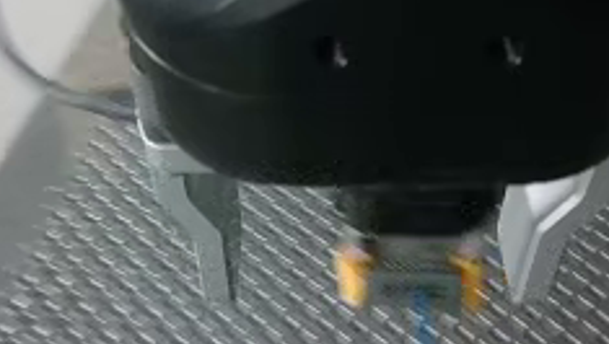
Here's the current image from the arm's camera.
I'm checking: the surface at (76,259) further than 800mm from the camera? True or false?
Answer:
false
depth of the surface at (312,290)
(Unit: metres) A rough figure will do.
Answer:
Seen from the camera, the surface at (312,290) lies at a depth of 0.47m.
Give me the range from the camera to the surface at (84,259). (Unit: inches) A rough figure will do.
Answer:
Seen from the camera, the surface at (84,259) lies at a depth of 19in.
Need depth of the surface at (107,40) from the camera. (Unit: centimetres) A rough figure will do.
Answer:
Relative to the camera, the surface at (107,40) sits at a depth of 71cm.
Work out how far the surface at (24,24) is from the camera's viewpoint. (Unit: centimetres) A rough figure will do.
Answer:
The surface at (24,24) lies at roughly 145cm from the camera.
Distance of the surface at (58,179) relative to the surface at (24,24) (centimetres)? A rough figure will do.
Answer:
A string stretched from the surface at (24,24) to the surface at (58,179) would measure 100cm.
